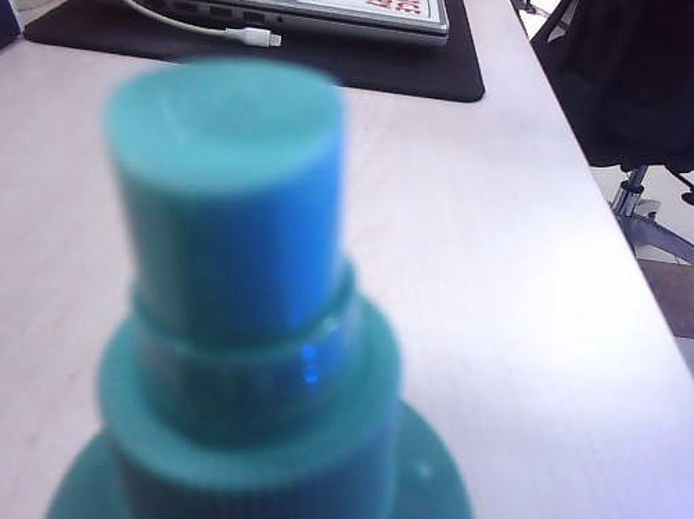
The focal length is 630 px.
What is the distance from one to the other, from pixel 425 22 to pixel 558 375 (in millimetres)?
276

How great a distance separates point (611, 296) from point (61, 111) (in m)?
0.253

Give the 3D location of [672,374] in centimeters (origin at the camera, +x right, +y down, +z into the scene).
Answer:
(10.1, 3.6, 19.5)

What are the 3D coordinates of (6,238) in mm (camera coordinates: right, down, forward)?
(-117, -7, 217)

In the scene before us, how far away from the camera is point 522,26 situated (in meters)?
0.487

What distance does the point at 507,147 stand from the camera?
31.6 centimetres

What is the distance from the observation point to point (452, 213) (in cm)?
26.0

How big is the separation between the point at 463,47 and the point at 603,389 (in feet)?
0.970

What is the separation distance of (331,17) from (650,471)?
324 millimetres

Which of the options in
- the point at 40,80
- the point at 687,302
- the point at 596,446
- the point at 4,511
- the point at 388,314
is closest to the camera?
the point at 4,511

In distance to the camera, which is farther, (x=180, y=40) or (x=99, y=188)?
(x=180, y=40)

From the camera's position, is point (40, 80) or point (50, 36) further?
point (50, 36)

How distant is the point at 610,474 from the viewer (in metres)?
0.162

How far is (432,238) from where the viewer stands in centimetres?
24.3

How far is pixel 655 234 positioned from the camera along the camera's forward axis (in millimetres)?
1295

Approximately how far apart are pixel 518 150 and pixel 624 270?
0.322ft

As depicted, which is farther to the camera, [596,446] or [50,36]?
[50,36]

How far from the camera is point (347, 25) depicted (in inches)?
15.62

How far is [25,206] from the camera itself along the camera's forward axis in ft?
0.764

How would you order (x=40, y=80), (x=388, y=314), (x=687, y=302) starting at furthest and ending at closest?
(x=687, y=302)
(x=40, y=80)
(x=388, y=314)

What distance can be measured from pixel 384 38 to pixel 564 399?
283 mm

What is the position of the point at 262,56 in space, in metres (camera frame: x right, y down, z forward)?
(-0.050, -0.119, 0.375)

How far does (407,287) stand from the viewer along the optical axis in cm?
21.7
